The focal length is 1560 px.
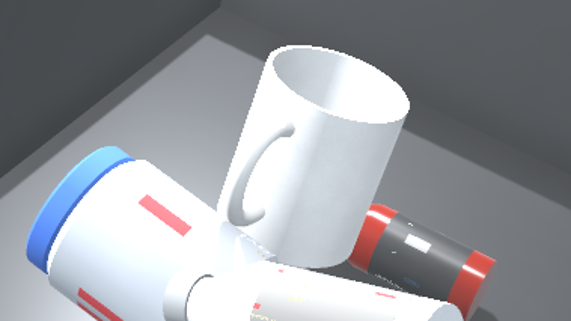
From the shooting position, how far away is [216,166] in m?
1.052

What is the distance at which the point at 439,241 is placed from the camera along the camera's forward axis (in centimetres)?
96.7

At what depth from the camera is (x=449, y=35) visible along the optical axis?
3.706 feet

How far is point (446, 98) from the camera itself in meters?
1.156

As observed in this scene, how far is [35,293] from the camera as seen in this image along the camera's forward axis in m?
0.918

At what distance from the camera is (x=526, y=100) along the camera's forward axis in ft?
3.690

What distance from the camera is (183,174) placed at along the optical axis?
3.405ft

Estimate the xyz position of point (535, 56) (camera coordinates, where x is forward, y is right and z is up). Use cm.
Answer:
(110.5, 17.8, 7.4)

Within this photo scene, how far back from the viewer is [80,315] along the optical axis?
0.911 meters
